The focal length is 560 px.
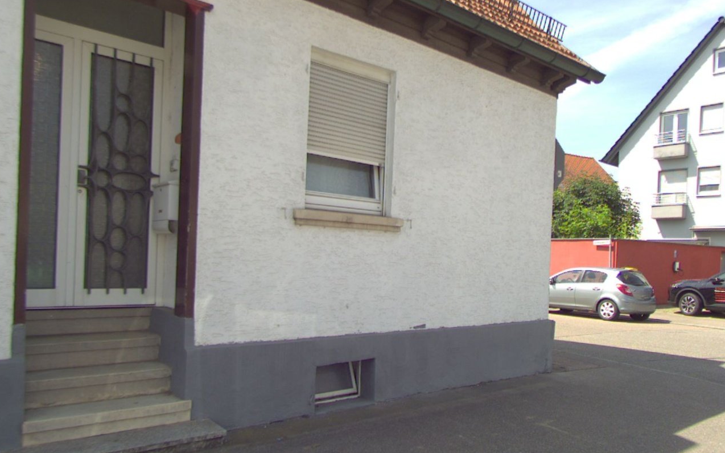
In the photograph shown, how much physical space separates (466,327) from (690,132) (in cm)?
2600

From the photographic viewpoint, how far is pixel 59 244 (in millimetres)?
4285

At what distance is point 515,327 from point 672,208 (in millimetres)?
24085

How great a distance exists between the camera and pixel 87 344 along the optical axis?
13.6 ft

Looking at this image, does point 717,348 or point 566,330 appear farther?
point 566,330

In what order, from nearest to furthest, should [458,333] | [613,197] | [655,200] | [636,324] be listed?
[458,333] → [636,324] → [613,197] → [655,200]

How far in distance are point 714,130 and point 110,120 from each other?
1127 inches

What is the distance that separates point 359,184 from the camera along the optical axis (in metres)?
5.69

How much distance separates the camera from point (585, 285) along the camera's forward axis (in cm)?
1637

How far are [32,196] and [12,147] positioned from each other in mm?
386

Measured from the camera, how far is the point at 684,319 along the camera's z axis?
16.0m

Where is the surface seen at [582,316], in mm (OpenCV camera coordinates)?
(6104, 2431, 15752)

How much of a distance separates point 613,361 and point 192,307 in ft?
22.0

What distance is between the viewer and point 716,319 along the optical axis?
16.2 metres

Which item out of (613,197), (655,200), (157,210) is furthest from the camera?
(655,200)

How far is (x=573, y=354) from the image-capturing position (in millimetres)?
8912

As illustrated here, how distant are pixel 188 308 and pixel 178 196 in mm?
874

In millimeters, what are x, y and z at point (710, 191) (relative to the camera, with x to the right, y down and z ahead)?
(15895, -1501, 26400)

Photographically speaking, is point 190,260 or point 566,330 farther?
point 566,330

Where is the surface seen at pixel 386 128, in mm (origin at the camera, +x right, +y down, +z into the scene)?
(230, -918, 5613)

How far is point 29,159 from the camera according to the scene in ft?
11.5

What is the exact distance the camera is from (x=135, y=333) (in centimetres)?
456

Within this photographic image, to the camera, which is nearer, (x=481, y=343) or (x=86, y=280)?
(x=86, y=280)
